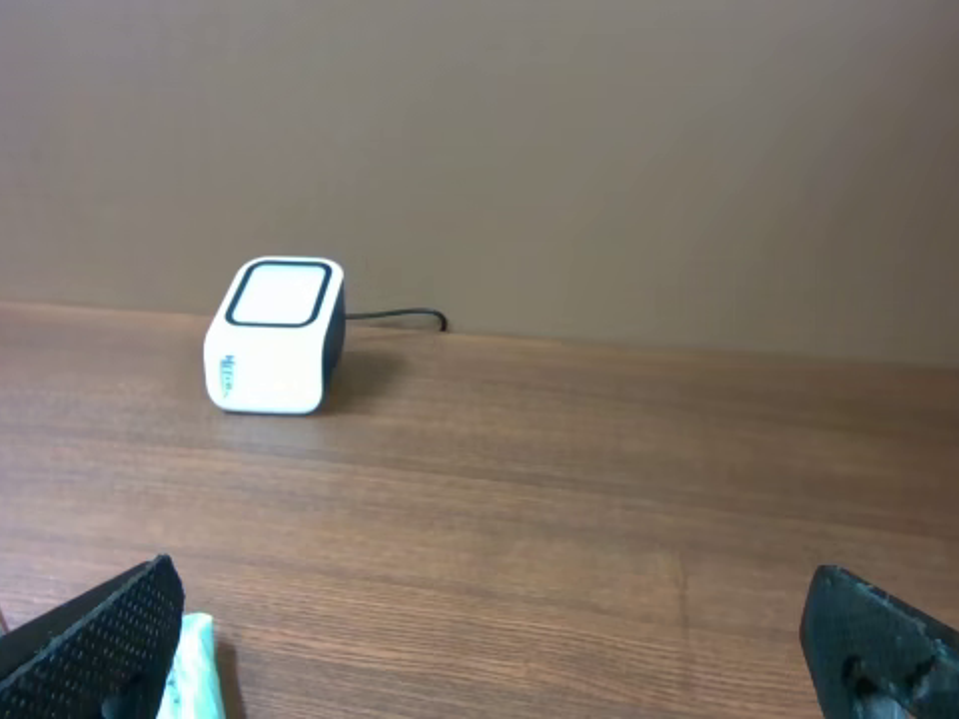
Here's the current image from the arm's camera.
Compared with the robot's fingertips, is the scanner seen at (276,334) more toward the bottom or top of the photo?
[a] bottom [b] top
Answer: b
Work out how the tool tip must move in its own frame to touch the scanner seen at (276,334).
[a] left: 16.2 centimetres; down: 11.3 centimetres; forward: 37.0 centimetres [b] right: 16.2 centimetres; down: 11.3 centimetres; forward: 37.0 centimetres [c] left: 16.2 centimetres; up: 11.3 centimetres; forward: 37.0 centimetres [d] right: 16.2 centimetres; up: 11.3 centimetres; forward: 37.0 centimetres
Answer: a
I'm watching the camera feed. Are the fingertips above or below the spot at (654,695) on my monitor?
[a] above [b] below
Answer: a
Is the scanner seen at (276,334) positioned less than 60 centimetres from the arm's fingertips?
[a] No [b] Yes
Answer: b
